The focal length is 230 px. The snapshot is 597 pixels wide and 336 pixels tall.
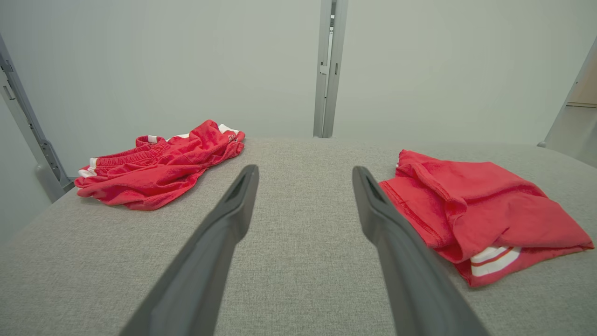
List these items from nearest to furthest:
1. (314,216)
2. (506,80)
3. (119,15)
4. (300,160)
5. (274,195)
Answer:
(314,216) < (274,195) < (300,160) < (119,15) < (506,80)

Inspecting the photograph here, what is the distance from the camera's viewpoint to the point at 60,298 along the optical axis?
0.199 metres

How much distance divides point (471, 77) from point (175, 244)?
3.300ft

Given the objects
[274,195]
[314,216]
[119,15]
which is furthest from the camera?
[119,15]

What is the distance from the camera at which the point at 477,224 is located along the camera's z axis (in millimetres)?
234

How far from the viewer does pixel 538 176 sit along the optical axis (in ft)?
1.315

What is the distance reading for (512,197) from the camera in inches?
10.86

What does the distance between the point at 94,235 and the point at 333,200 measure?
301 mm

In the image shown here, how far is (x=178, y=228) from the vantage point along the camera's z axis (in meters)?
0.272

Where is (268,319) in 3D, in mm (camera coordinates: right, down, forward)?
(-25, 141, 195)

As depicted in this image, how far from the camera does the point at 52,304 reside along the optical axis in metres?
0.193

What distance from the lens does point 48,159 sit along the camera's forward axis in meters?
0.823

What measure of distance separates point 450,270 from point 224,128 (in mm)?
455

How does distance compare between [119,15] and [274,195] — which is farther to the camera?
[119,15]

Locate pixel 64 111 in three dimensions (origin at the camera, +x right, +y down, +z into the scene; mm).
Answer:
(-828, -171, 768)

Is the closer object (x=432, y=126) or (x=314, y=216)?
(x=314, y=216)

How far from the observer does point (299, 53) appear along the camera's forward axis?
730 mm

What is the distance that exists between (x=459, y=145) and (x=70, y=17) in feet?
3.724

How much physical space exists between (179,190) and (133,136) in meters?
0.687

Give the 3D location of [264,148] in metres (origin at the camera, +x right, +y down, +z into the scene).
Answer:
(-0.068, -0.022, 0.463)

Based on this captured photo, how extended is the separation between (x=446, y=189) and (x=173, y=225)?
0.329m

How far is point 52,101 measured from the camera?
751mm

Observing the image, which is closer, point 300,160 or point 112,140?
point 300,160
